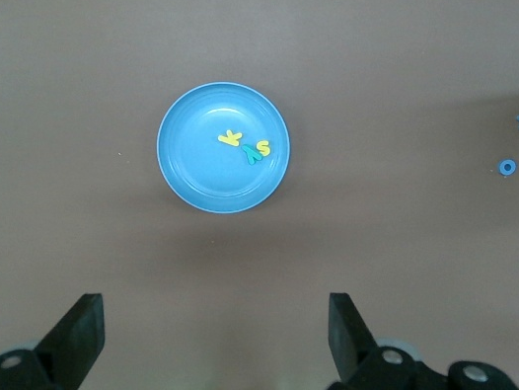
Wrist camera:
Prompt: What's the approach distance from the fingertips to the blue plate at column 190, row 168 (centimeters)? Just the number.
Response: 42.7

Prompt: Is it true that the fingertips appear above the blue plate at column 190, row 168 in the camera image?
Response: no

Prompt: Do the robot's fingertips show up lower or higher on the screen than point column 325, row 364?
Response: higher

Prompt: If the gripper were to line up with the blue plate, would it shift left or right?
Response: left

